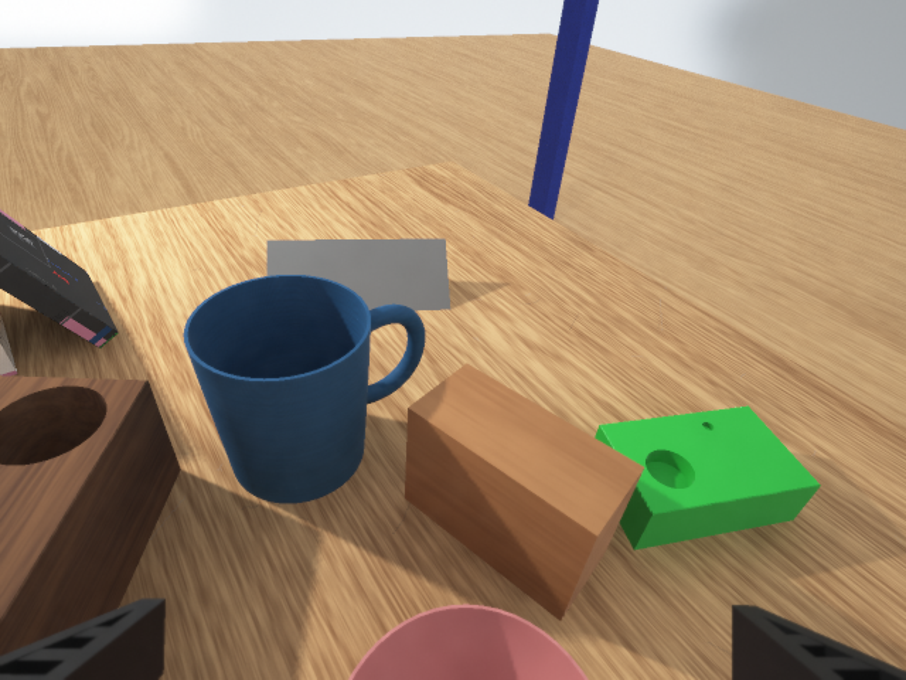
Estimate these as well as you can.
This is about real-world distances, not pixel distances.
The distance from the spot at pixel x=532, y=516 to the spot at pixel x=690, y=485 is 10.2 centimetres.
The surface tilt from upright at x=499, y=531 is 0 degrees.
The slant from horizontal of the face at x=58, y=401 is 90 degrees.
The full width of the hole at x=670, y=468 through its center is 2.4 centimetres.
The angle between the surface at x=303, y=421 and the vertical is 3 degrees.
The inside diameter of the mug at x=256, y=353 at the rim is 7.6 centimetres.
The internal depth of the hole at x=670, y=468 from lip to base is 0.9 centimetres.
